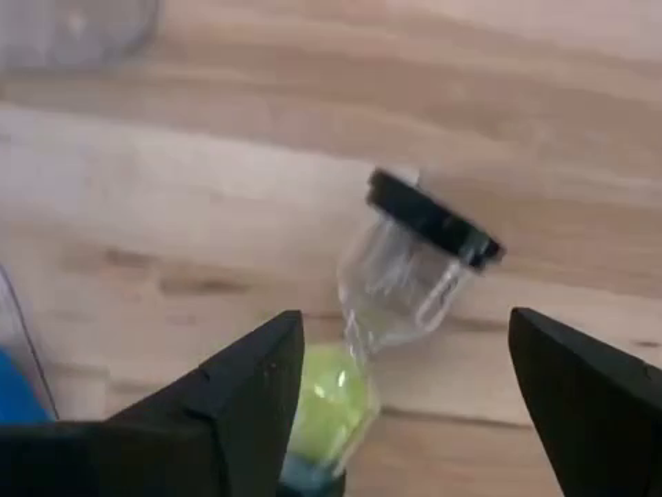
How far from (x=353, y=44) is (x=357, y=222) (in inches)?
2.37

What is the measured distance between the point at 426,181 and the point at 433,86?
32 millimetres

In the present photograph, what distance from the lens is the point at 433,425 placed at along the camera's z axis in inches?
6.52

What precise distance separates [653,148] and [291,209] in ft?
0.420

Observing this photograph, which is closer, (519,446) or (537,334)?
(537,334)

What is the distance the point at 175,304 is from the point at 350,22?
0.116 m

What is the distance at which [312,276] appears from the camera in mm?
162

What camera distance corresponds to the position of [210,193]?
16.2 centimetres

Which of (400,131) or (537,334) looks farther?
(400,131)

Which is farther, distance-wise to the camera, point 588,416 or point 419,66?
point 419,66

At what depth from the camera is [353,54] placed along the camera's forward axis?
151 millimetres

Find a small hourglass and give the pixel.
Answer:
(399, 296)

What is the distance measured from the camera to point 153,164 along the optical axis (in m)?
0.162

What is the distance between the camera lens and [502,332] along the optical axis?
6.24 inches

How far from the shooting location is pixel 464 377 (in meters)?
0.162

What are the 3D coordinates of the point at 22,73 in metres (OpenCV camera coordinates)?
(-0.105, -0.060, 0.162)

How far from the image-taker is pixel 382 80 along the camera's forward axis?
0.151 m

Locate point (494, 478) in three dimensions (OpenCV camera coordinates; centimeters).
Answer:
(6.3, 8.9, 16.6)
